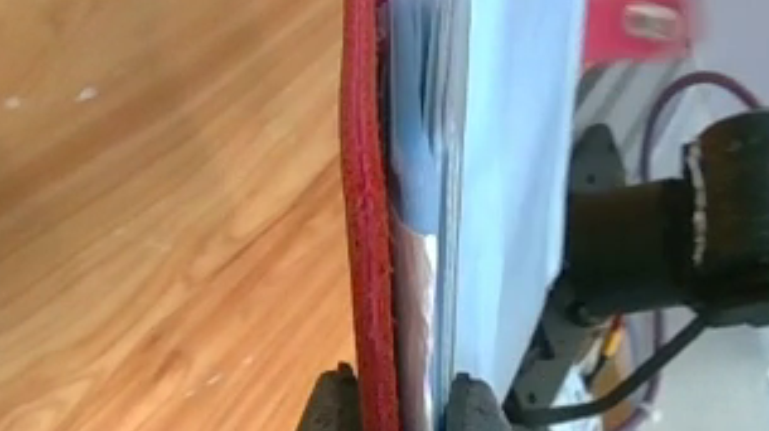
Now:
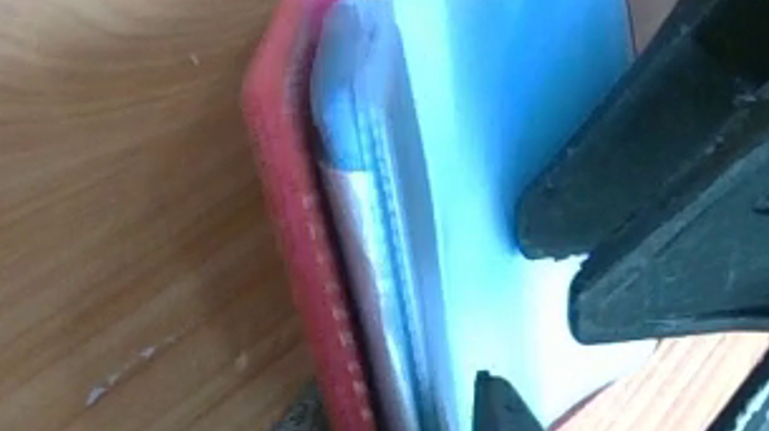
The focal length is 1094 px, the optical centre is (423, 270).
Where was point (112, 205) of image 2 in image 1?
out of view
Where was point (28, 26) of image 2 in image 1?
out of view
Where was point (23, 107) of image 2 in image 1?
out of view
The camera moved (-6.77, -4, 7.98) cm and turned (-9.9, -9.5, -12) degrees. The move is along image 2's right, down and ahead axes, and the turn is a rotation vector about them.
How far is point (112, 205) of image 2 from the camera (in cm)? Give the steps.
Same point in image 1: out of view, so can't triangulate
Depth: about 15.0 cm
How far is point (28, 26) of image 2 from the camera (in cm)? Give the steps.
Same point in image 1: out of view, so can't triangulate
Depth: about 13.9 cm
